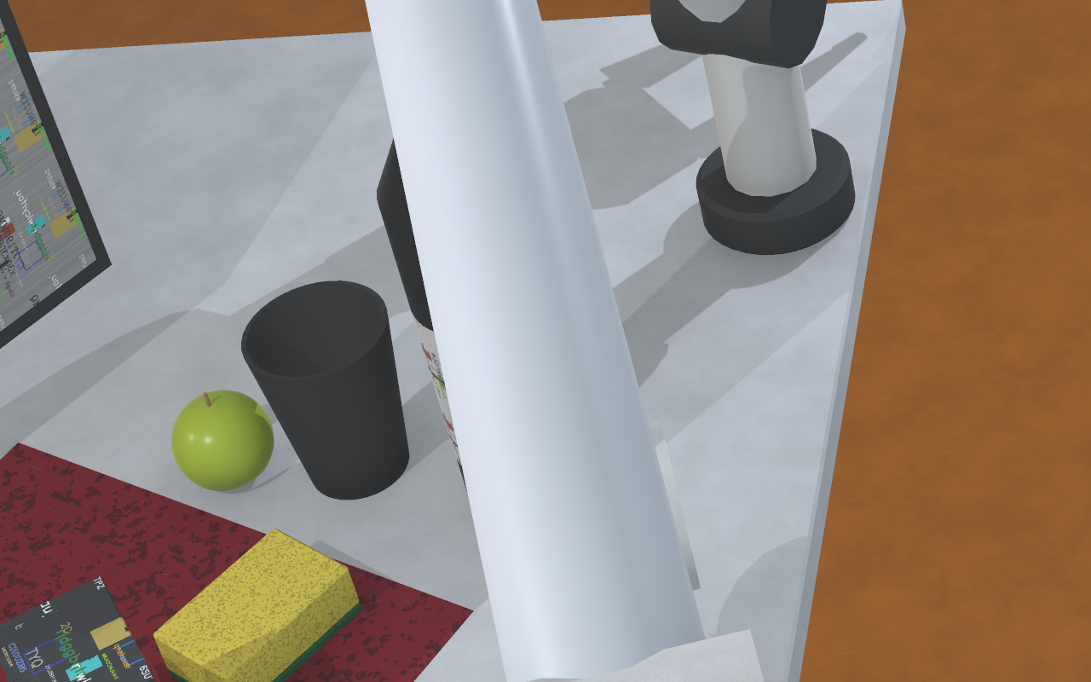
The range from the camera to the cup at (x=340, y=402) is 1.6 m.
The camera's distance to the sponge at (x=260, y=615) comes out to 1.5 m.
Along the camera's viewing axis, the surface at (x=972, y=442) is 2.7 m out.
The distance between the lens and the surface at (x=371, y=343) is 1.6 m.
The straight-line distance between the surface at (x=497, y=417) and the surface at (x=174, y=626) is 0.7 m.
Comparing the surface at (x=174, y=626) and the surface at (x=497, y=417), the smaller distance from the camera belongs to the surface at (x=497, y=417).
